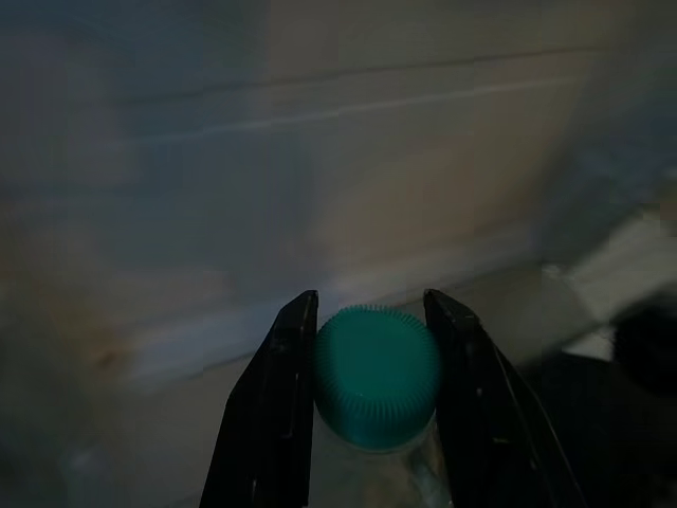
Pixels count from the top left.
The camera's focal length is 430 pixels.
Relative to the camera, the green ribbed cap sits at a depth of 8.5 centimetres.
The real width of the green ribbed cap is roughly 2.5 centimetres.
